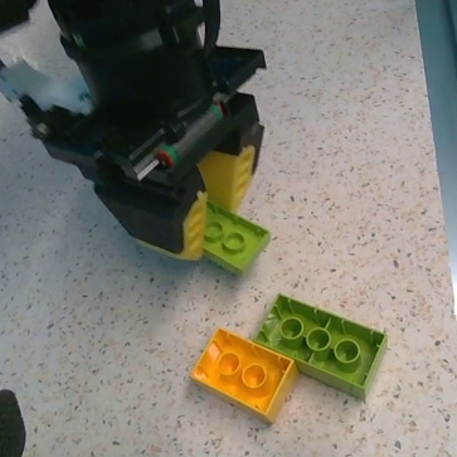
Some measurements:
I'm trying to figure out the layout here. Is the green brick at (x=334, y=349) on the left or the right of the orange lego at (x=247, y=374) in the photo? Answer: right
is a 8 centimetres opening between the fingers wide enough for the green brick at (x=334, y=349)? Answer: yes
